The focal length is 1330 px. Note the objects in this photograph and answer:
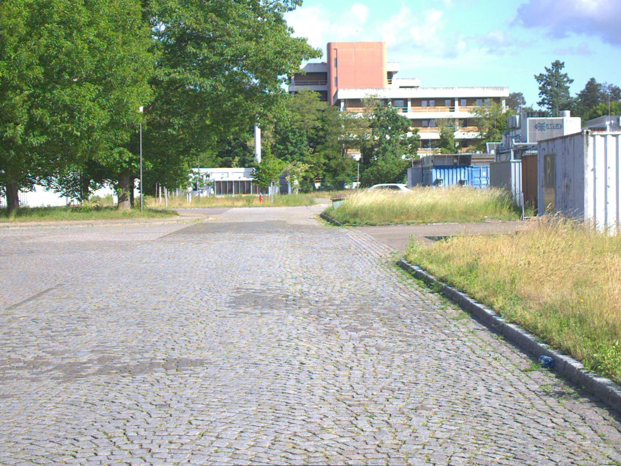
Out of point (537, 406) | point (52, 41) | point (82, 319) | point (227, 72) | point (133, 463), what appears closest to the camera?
point (133, 463)

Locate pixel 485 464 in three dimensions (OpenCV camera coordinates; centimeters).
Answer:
(98, 129, 745)

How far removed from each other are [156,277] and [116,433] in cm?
1403

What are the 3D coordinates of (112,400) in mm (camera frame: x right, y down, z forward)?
(-1400, 1174, 9384)

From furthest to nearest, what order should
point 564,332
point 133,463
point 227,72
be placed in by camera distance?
point 227,72 → point 564,332 → point 133,463

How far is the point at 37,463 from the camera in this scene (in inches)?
291

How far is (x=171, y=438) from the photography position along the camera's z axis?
26.0 ft

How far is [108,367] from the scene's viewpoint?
11.2 meters

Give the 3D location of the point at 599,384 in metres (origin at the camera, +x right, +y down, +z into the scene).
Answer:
(2.20, 1.14, 10.12)

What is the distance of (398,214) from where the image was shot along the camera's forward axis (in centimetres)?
5087

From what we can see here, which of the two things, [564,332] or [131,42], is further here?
[131,42]

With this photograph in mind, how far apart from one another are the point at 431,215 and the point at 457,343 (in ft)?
122

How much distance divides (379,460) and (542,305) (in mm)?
7224

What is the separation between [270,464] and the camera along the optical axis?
739 centimetres

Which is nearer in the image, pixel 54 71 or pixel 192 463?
pixel 192 463

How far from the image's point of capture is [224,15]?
63.2 m

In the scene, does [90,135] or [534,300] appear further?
[90,135]

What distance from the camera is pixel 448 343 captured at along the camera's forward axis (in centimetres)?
1317

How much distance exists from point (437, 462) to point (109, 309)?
910cm

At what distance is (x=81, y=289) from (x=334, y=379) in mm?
9982

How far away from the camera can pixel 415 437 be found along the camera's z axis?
8.18 meters

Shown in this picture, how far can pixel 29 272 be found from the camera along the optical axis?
23.7 metres

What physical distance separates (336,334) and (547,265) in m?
4.87
